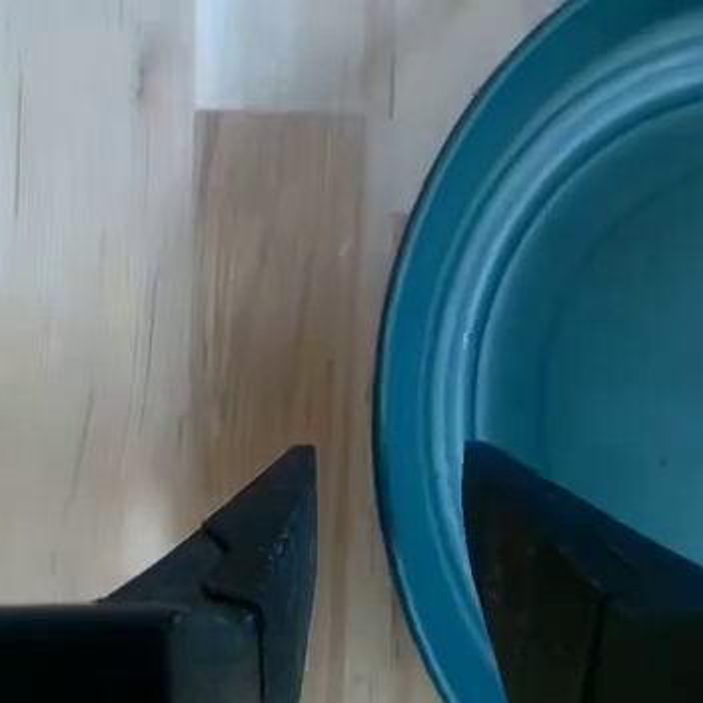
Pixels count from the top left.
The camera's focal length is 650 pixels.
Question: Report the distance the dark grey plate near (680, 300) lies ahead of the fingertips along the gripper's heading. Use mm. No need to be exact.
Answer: 46 mm

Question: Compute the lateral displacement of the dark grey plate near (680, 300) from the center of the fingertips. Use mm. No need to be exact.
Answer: right 69 mm

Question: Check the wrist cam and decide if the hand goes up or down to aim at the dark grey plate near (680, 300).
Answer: up

